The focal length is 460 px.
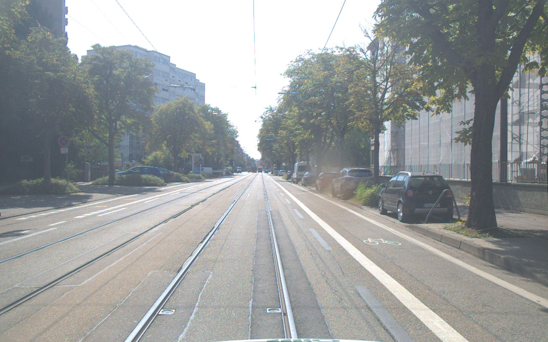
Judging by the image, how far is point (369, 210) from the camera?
59.3 feet

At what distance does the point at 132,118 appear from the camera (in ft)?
129

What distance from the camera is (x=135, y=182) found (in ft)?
123

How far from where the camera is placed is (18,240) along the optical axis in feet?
31.7

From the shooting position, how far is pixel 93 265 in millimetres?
7201

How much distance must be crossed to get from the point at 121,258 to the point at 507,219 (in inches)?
442

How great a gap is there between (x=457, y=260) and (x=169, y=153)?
2295 inches

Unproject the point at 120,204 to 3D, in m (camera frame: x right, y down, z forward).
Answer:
(-6.64, 1.45, 19.32)

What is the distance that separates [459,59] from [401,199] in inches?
198

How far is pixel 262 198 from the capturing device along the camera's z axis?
23561mm

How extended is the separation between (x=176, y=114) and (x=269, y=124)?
650 inches

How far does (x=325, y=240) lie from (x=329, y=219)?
174 inches

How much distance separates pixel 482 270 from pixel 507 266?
85 cm

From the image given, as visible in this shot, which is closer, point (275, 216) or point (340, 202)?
point (275, 216)

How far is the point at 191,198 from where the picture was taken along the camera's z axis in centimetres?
2275

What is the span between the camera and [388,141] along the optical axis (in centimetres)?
5727

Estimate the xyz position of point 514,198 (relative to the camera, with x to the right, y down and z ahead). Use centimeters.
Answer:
(859, 106, 1678)

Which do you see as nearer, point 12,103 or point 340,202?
point 340,202

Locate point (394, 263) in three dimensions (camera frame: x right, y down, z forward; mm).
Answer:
(1953, 1529, 7734)

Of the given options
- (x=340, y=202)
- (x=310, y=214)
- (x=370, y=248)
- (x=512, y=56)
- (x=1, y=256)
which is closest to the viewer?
(x=1, y=256)

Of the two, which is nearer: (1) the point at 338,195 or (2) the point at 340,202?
(2) the point at 340,202

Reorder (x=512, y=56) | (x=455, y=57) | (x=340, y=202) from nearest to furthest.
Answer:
(x=512, y=56) < (x=455, y=57) < (x=340, y=202)

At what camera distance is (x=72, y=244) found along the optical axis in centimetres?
916
